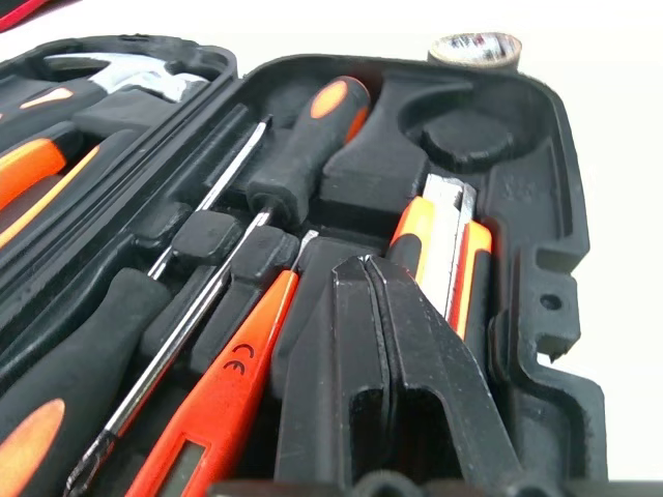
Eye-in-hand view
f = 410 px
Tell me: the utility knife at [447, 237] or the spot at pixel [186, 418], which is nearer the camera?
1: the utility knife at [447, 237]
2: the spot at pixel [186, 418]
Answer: 2
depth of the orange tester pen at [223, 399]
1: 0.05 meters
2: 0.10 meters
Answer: 2
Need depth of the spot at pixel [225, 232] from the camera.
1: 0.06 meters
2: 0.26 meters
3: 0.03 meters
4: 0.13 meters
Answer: 4
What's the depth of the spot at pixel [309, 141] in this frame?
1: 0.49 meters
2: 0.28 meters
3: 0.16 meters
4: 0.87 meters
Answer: 3
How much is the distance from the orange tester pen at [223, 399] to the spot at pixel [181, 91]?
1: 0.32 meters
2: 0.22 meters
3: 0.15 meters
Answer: 3
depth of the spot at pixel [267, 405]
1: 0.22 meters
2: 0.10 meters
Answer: 2
